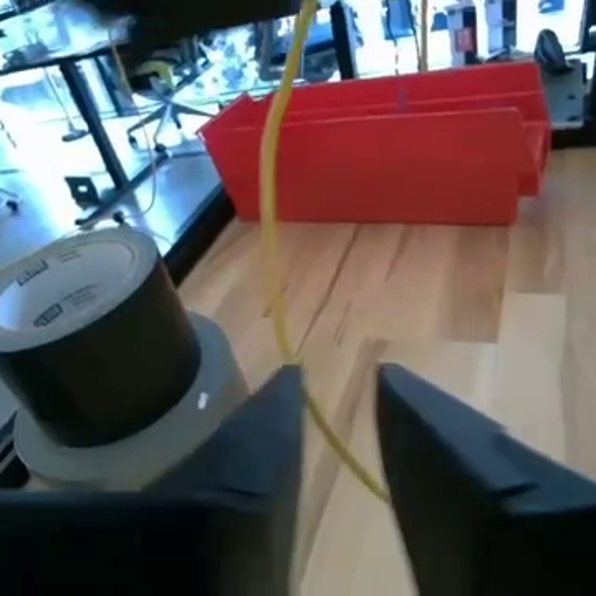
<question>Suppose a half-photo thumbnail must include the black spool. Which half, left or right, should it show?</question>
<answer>Left</answer>
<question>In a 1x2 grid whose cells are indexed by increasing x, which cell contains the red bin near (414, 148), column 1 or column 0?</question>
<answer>Column 1</answer>
